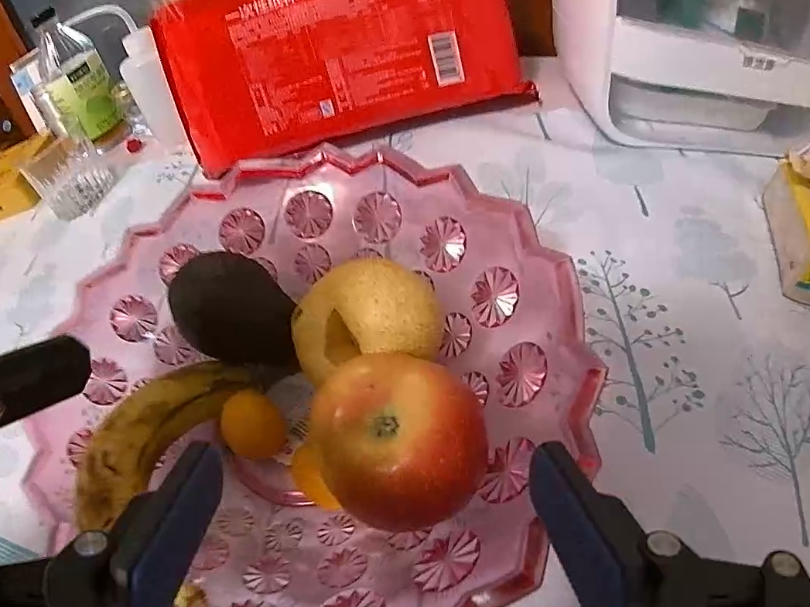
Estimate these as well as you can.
To crop the avocado out of this picture while leaving the apple in, which edge, left or right, should the crop come from?
A: left B: right
A
Which side of the avocado, left or right in the camera view, faces away from the pear?
A: right B: left
B
Would the lens need a shorter focus distance for the avocado than for the apple?
A: no B: yes
A
If a gradient fades the image to black at its bottom edge, which of the avocado or the apple would be dimmed more?
A: the apple B: the avocado
A
